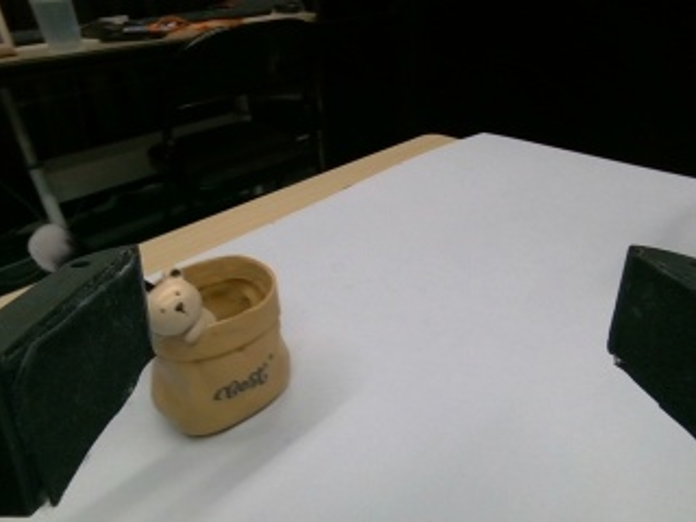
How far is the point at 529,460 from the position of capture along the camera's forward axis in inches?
10.02

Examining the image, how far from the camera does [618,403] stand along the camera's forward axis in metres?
0.284

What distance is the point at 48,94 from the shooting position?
5.309ft

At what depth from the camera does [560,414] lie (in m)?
0.279

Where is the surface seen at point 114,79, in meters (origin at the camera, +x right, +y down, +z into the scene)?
(-0.870, -0.676, 1.747)

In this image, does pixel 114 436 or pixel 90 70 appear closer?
pixel 114 436

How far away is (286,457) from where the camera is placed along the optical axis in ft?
0.856

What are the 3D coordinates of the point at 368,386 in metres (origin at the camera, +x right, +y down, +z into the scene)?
(0.013, 0.080, 0.303)

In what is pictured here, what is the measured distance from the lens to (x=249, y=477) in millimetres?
252

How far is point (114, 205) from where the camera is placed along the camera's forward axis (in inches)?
80.73

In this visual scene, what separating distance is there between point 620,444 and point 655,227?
0.283m

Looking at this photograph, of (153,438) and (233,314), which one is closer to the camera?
(153,438)

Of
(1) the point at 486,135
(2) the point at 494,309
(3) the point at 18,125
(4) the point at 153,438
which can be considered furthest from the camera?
(3) the point at 18,125

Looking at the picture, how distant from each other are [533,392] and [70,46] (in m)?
1.236

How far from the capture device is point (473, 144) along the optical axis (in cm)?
67.9

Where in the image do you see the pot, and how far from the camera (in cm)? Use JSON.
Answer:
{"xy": [216, 344], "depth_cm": 24.4}

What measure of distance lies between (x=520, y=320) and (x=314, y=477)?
192 mm

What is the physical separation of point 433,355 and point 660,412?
13.7cm
